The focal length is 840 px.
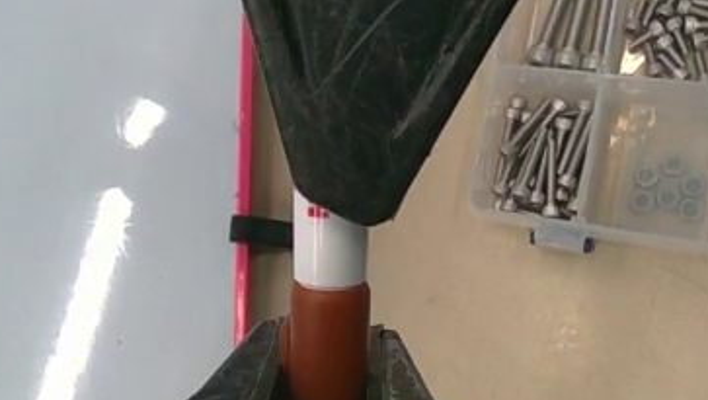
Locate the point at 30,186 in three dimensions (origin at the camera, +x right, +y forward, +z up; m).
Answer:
(-0.148, 0.386, 0.006)

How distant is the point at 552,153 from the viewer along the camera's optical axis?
1.235 feet

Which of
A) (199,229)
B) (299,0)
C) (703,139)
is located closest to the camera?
(299,0)

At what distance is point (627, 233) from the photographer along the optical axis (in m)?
0.357

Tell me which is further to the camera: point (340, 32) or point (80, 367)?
point (80, 367)

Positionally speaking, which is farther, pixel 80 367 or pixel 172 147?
pixel 172 147

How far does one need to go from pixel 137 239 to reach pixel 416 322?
13.6cm

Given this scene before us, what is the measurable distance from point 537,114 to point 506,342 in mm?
105

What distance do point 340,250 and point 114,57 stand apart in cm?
32.8

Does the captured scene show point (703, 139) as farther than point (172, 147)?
No

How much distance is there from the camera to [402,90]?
0.316ft

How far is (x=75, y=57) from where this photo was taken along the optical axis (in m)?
0.401

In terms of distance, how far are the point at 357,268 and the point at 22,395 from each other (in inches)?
12.11

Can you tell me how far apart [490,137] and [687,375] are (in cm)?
13.7

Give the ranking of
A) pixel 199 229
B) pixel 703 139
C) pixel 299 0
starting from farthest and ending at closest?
pixel 199 229
pixel 703 139
pixel 299 0

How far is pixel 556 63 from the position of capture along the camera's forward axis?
387 millimetres

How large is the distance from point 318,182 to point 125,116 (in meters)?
0.320

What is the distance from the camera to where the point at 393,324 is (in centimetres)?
39.9

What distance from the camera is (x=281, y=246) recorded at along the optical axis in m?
0.403

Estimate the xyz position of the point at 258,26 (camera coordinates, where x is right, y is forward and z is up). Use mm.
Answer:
(-11, 96, 20)

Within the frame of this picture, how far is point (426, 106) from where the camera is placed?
0.096 m

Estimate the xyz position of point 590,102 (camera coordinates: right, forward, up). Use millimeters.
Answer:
(106, 374, 44)

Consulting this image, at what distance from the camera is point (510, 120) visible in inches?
15.27
